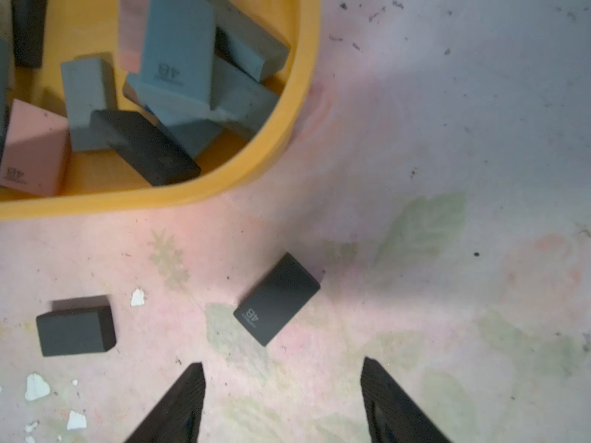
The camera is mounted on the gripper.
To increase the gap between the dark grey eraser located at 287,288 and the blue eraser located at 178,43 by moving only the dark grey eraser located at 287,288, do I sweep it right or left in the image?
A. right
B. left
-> A. right
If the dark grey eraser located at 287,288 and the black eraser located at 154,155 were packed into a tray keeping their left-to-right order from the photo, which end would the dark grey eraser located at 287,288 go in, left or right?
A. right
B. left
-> A. right
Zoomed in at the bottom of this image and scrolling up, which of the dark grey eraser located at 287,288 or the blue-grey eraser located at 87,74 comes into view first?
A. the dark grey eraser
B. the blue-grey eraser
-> A. the dark grey eraser
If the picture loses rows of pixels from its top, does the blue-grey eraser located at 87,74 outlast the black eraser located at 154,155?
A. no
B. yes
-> A. no
